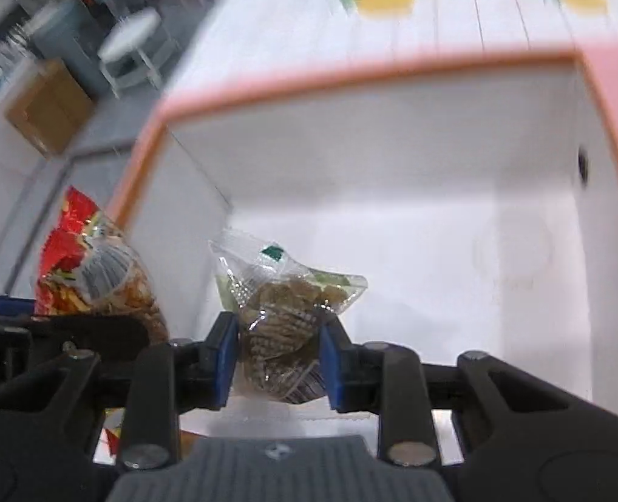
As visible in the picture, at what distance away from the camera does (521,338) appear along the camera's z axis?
0.839ft

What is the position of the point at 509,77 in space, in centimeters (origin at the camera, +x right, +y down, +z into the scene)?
(11.4, -9.5, 22.5)

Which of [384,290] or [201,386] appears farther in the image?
[384,290]

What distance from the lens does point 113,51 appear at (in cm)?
132.8

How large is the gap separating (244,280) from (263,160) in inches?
7.92

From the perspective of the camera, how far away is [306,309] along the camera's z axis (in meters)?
0.141

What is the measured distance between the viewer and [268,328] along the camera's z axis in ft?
0.459

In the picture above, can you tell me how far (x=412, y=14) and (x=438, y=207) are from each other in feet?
0.881

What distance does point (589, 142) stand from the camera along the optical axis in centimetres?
21.4

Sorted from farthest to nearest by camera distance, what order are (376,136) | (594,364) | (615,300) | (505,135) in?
(376,136) → (505,135) → (594,364) → (615,300)

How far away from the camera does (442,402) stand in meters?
0.091

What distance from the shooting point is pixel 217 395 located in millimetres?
100

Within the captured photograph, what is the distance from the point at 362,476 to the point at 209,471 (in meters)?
0.020

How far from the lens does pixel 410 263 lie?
1.023ft

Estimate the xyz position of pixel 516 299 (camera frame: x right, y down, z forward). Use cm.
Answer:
(13.3, 3.3, 26.9)

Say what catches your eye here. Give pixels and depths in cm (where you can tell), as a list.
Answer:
- red bag [93,269]
- box [408,69]: 24.6 cm

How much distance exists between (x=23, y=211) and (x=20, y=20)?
0.934 meters

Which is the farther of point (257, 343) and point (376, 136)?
point (376, 136)
